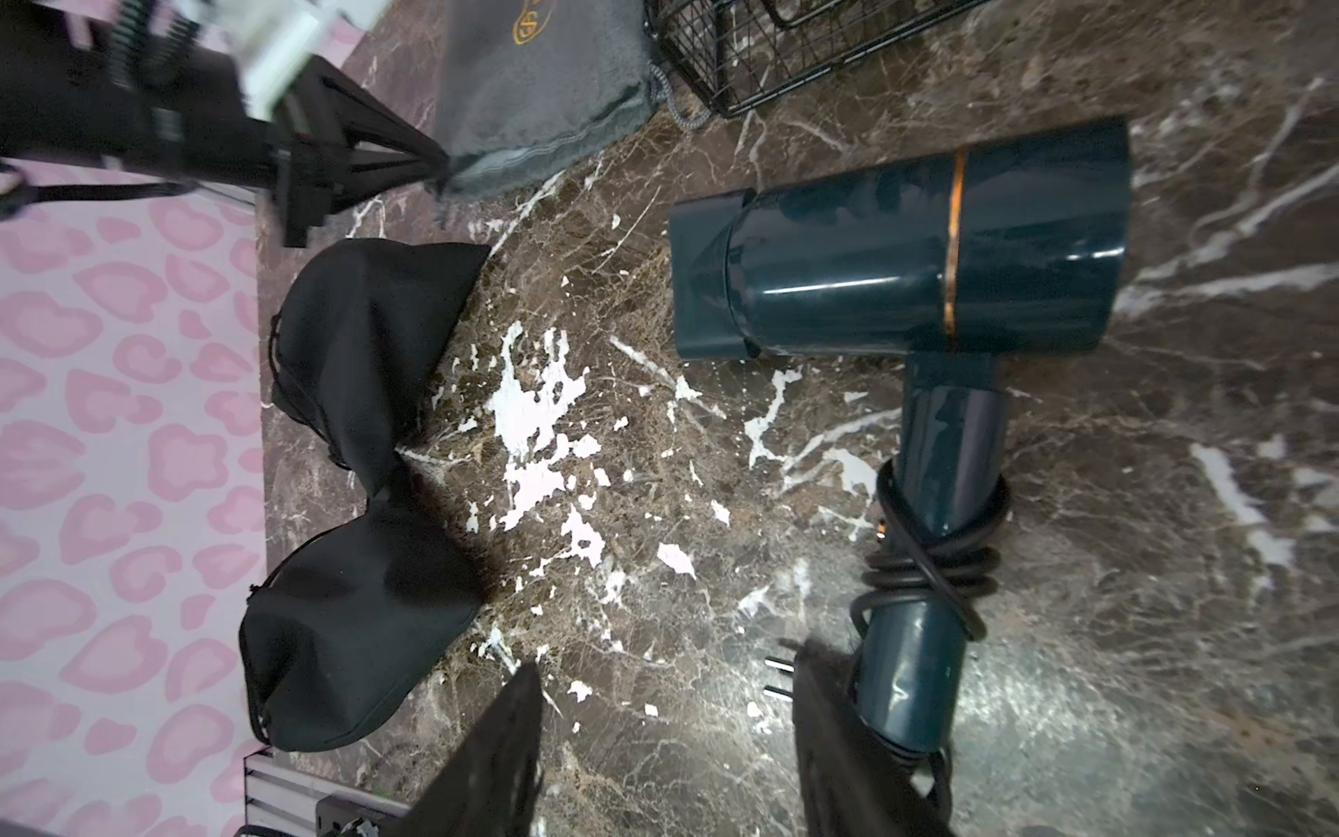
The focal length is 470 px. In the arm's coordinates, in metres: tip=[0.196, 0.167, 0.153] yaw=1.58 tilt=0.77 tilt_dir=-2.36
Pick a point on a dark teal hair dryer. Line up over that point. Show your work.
Dark teal hair dryer: pixel (950, 259)
Going straight down, the gripper lands at: (846, 556)
Gap right in the picture ≈ 0.047 m
Gap up in the picture ≈ 0.101 m
Picture right, in the arm's axes = (cos(yaw), sin(yaw)) = (cos(1.58), sin(1.58)) = (-0.009, 1.000)
Picture up, in the arm's axes = (-sin(yaw), cos(yaw)) = (-1.000, -0.009)
Move = gap right × picture right + gap up × picture up = 0.047 × (-0.009, 1.000) + 0.101 × (-1.000, -0.009) = (-0.101, 0.046) m
Goal = tip + move = (0.196, 0.167) + (-0.101, 0.046) = (0.095, 0.213) m
Length of the move = √((-0.101)² + 0.046²) = 0.111 m
Already lined up (within 0.02 m)? 0.111 ≥ 0.02, so no
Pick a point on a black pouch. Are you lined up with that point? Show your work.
Black pouch: pixel (360, 612)
Going straight down, the gripper lands at: (846, 556)
Gap right in the picture ≈ -0.289 m
Gap up in the picture ≈ -0.055 m
Picture right, in the arm's axes = (cos(yaw), sin(yaw)) = (cos(1.58), sin(1.58)) = (-0.009, 1.000)
Picture up, in the arm's axes = (-sin(yaw), cos(yaw)) = (-1.000, -0.009)
Move = gap right × picture right + gap up × picture up = -0.289 × (-0.009, 1.000) + (-0.055) × (-1.000, -0.009) = (0.058, -0.289) m
Goal = tip + move = (0.196, 0.167) + (0.058, -0.289) = (0.254, -0.122) m
Length of the move = √(0.058² + (-0.289)²) = 0.295 m
Lined up (within 0.02 m)? 0.295 ≥ 0.02, so no
